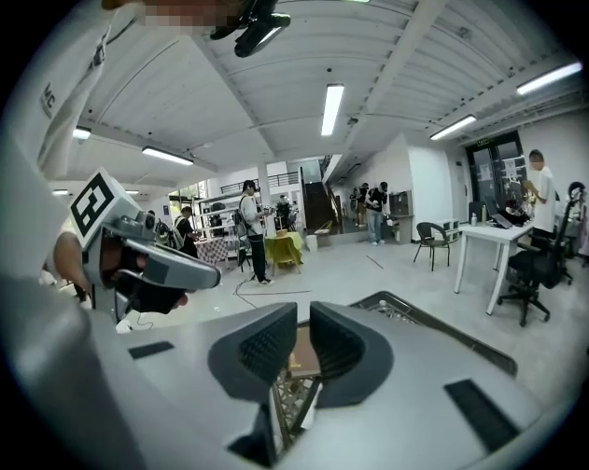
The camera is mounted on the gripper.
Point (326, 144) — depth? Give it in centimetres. about 331.6 cm
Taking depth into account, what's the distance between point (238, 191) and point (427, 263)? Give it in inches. about 168.9 in
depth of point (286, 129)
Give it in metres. about 2.497 m
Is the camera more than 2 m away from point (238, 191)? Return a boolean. true
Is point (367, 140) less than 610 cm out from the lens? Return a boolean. true
